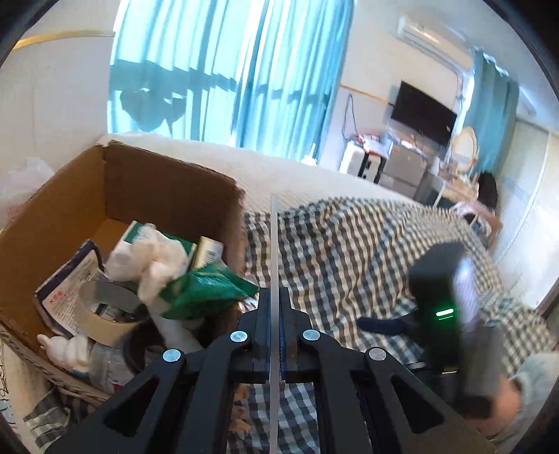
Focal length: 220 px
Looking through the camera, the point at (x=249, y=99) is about 180.6 centimetres away.
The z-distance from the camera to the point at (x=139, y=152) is 23.3 centimetres.
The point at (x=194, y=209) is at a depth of 28.9 centimetres.
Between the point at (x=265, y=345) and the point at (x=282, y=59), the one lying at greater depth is the point at (x=282, y=59).
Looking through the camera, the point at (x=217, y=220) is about 29.9 centimetres away.
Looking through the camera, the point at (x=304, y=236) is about 35.9 centimetres away.
